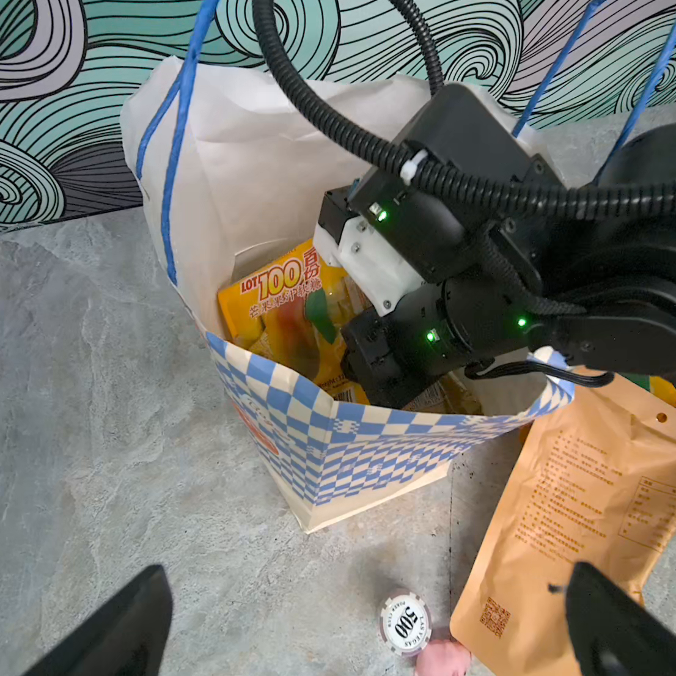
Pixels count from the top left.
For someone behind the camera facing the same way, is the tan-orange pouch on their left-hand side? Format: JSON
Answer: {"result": "no"}
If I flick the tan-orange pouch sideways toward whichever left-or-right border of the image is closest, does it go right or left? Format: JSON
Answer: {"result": "right"}
